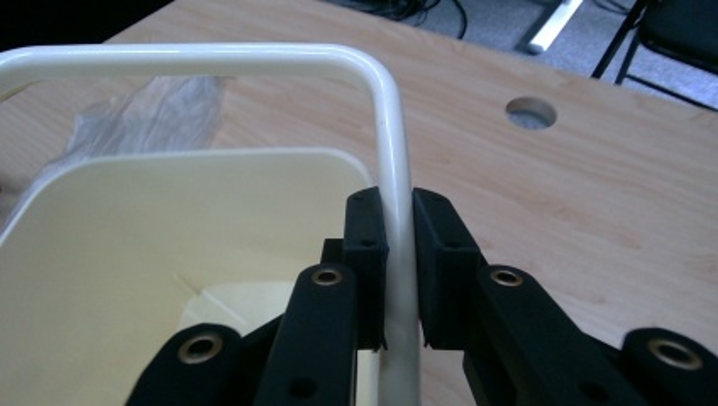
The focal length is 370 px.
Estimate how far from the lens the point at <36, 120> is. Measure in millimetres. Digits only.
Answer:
424
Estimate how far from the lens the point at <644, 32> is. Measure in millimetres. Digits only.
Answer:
744
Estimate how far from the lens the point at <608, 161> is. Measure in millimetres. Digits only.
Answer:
331
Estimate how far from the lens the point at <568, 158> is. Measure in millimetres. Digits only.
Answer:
336
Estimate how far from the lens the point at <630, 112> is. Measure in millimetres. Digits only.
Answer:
364
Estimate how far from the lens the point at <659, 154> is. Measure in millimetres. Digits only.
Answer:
331
